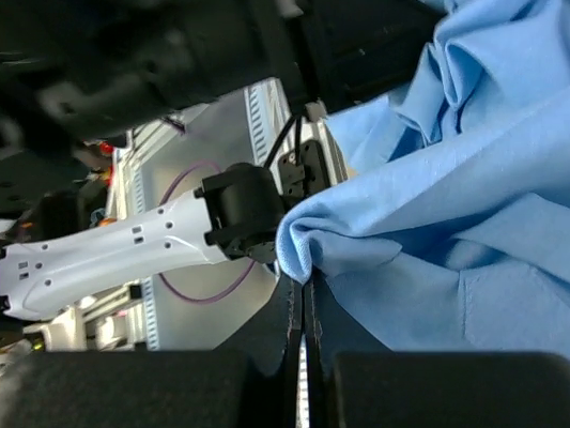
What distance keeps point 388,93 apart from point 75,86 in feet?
0.502

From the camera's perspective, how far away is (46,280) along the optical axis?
389 millimetres

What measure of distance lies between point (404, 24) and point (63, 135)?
17.4 cm

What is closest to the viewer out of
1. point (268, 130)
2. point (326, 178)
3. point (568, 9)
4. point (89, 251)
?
point (568, 9)

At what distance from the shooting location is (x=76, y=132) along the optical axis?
20.5 centimetres

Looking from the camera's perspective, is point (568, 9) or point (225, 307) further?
point (225, 307)

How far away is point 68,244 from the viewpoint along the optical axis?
0.394m

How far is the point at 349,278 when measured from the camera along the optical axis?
0.149 m

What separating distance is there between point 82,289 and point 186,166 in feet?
1.164

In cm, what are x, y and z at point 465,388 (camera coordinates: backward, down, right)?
(-3.1, 1.3, 1.4)

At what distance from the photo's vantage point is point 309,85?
0.629 feet

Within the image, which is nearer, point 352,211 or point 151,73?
point 352,211

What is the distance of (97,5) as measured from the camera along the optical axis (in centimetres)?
17.4

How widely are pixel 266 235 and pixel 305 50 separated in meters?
0.223

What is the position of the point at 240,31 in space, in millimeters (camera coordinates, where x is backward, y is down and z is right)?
(-178, -77, -19)

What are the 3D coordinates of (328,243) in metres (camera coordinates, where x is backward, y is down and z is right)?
(-0.134, 0.009, 0.014)

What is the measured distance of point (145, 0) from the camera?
0.179m

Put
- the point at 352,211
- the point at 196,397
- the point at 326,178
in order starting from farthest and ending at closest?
the point at 326,178, the point at 352,211, the point at 196,397

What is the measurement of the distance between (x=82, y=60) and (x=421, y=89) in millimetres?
157

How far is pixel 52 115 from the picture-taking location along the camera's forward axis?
196 millimetres

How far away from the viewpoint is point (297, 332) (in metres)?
0.085

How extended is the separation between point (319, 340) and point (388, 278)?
0.268ft

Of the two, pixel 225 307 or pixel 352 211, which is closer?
pixel 352 211
